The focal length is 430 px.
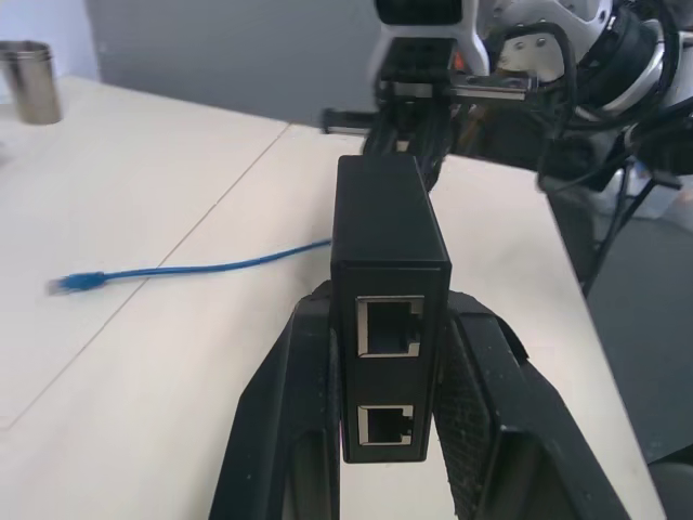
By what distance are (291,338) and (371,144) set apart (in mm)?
155

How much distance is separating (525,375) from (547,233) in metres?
0.49

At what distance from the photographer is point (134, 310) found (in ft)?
1.06

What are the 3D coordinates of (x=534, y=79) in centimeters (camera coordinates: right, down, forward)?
(9.8, -9.5, 22.0)

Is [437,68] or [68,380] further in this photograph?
[68,380]

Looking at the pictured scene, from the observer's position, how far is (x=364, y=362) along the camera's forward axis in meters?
0.08

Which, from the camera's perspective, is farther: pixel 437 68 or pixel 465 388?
pixel 437 68

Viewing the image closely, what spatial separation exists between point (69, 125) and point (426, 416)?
65.1 centimetres

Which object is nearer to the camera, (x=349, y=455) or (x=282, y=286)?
(x=349, y=455)

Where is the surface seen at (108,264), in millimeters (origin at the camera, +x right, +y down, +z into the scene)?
(-201, 3, 359)

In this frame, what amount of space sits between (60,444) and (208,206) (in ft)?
0.87

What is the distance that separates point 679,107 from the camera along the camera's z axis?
11.42 inches

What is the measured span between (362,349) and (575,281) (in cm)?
42.9

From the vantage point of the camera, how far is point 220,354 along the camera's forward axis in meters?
0.30

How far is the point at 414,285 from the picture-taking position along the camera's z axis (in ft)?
0.23

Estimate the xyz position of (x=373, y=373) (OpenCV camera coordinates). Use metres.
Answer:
(0.005, 0.021, 0.080)

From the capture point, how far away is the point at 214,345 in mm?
311

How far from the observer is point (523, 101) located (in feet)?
0.70

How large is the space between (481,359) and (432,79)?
6.78 inches

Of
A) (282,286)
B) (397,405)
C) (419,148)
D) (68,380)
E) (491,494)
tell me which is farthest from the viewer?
(282,286)

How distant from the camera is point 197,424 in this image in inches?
10.30

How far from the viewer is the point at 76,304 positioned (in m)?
0.32

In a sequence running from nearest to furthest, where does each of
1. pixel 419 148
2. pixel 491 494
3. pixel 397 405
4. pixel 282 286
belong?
pixel 491 494, pixel 397 405, pixel 419 148, pixel 282 286
